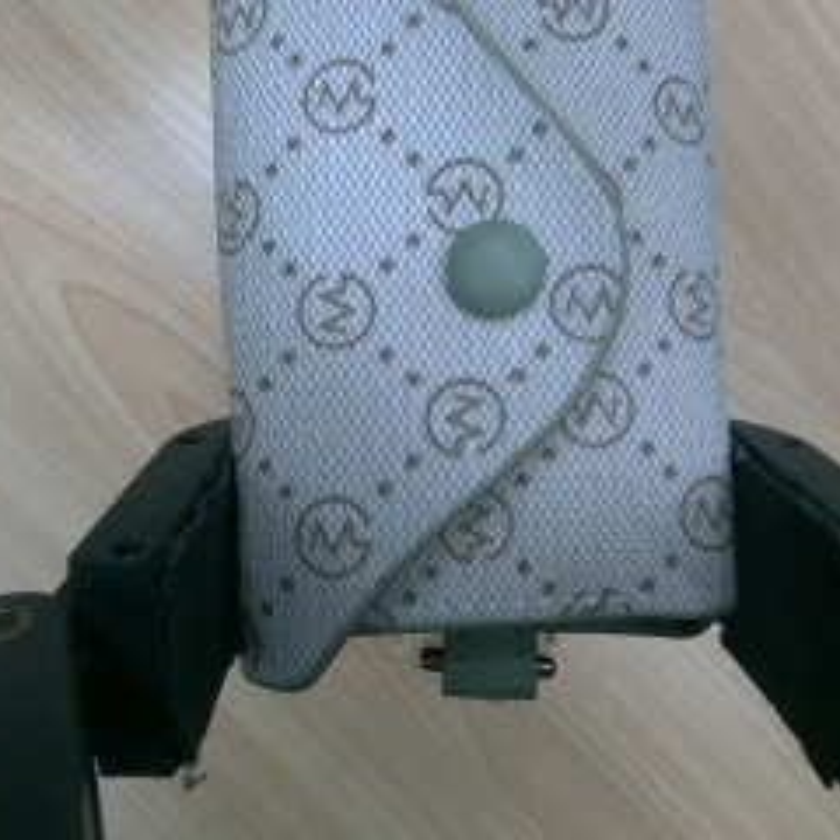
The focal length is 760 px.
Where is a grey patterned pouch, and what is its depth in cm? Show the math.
Pixel: (463, 264)
Opposite edges: (230, 346), (715, 320)
Apparent size = sqrt((715 - 230)**2 + (346 - 320)**2) = 486 px
Physical size ~ 5.4 cm
Depth = focal length * physical size / apparent size = 760 * 5.4 / 486 = 8.4 cm
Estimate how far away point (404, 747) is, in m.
0.200
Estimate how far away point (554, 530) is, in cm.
8.1
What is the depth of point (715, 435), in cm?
8.4
